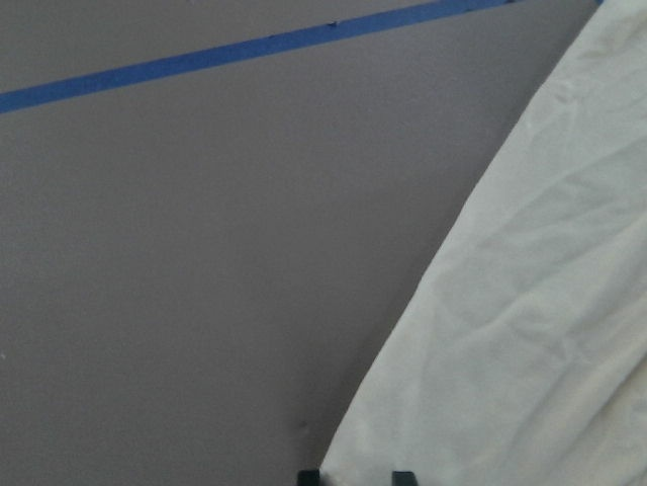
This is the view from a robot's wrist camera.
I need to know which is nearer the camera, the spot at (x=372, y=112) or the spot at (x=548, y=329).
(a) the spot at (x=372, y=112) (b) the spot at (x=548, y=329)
b
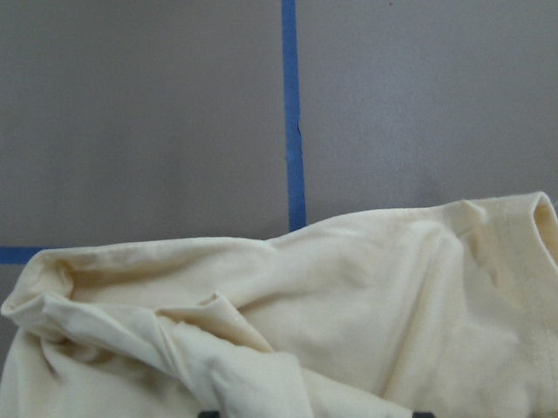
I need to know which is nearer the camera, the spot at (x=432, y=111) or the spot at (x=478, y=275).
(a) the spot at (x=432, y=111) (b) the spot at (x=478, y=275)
b
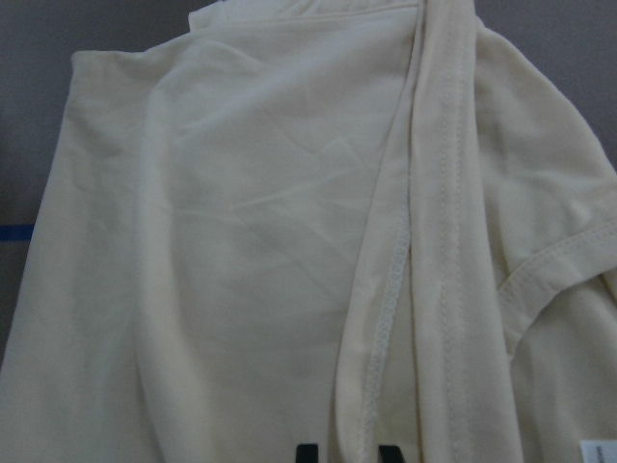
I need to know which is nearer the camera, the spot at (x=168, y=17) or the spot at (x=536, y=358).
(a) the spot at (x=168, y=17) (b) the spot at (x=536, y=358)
b
